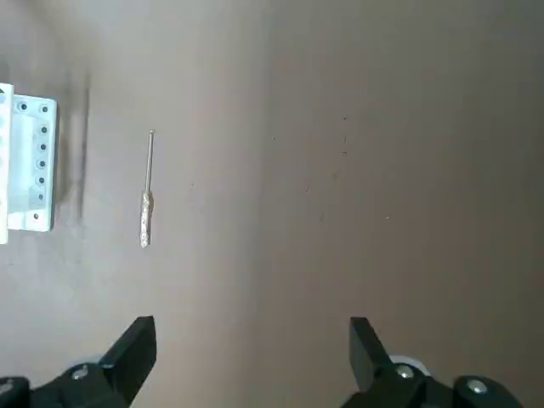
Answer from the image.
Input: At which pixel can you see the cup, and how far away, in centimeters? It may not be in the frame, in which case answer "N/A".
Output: N/A
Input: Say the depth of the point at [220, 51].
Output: roughly 53.0 cm
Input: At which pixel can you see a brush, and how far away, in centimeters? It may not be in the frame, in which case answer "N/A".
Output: [147, 199], 55.1 cm
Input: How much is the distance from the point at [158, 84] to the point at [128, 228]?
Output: roughly 24.4 cm
